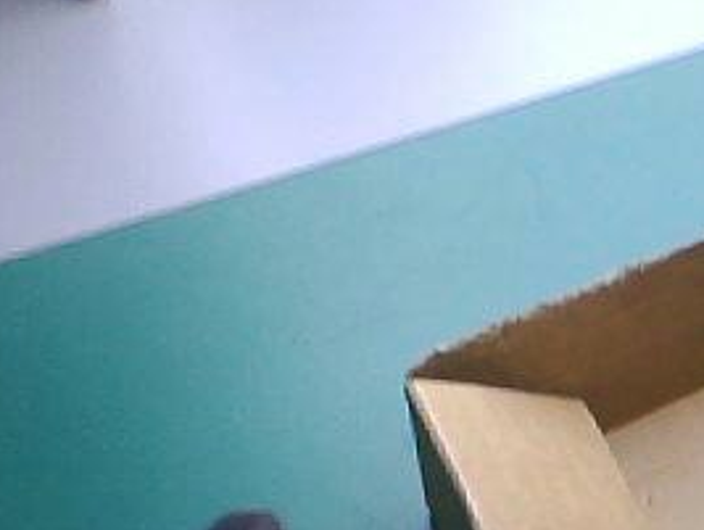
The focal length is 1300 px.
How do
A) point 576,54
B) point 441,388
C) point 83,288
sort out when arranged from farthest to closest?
point 576,54
point 83,288
point 441,388

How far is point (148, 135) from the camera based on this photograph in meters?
1.830

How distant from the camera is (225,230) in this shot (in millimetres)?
747

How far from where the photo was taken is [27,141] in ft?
6.096

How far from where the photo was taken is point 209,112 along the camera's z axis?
1845mm

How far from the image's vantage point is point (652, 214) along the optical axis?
710 mm

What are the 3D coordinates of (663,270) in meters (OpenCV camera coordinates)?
(0.134, 0.002, 0.551)

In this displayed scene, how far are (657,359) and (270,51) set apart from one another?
1.388 metres

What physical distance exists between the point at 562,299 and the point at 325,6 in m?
1.481

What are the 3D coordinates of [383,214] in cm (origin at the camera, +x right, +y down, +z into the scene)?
(1.8, -2.8, 73.8)

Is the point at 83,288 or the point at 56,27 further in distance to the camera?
the point at 56,27

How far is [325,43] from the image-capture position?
75.13 inches

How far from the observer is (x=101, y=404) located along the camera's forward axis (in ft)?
2.233

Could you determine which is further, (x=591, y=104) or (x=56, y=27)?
(x=56, y=27)

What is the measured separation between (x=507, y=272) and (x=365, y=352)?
89 mm

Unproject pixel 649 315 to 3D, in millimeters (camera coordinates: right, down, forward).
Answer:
(133, 23, 571)

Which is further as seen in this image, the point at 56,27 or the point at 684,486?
the point at 56,27

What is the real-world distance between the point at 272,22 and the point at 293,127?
232mm

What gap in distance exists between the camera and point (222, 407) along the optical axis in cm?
66.9

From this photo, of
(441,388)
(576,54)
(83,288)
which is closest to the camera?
(441,388)

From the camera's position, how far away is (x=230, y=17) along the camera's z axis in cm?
197.7

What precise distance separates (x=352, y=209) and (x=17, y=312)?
7.35 inches

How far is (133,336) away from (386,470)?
16.3 cm
